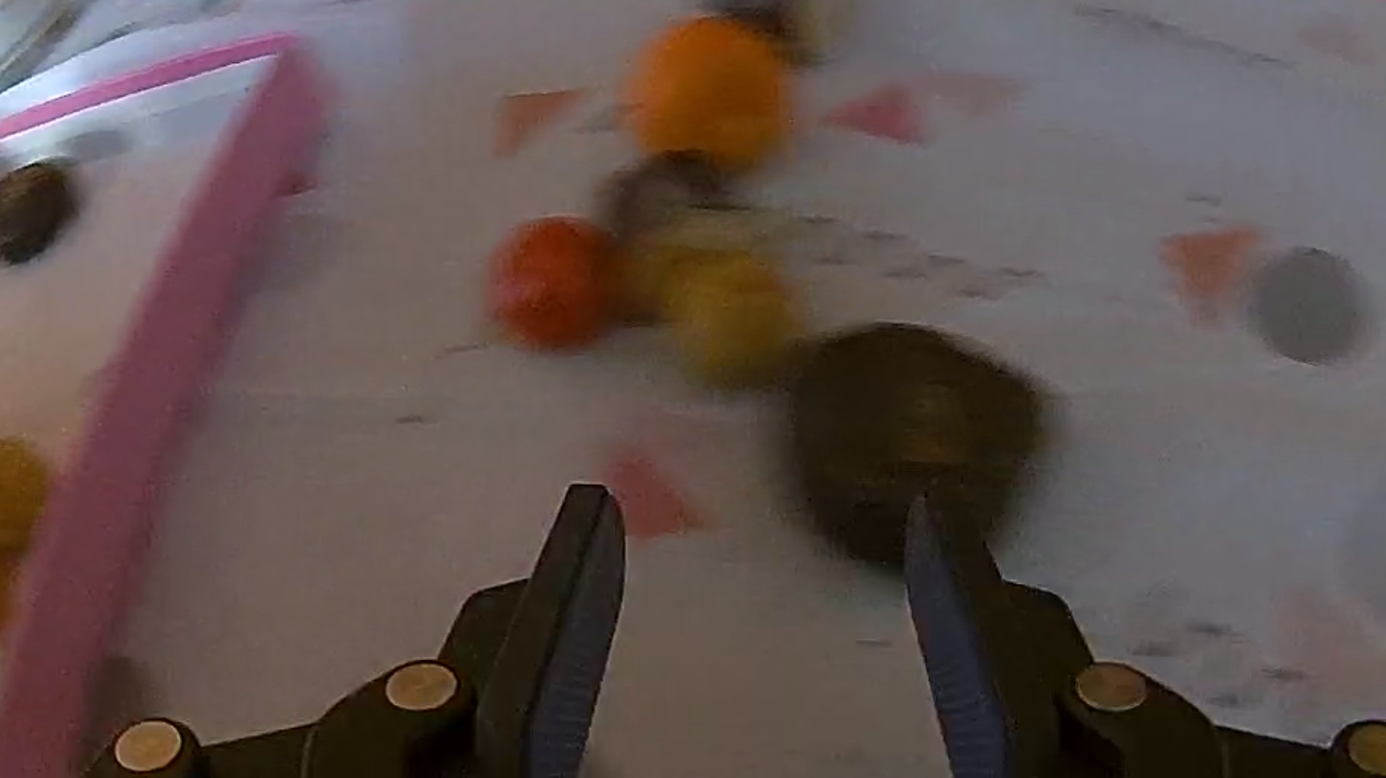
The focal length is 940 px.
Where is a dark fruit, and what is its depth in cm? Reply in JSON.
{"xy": [914, 432], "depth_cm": 15.6}
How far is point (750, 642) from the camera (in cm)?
15.6
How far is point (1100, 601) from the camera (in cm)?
15.1
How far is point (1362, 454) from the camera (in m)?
0.157
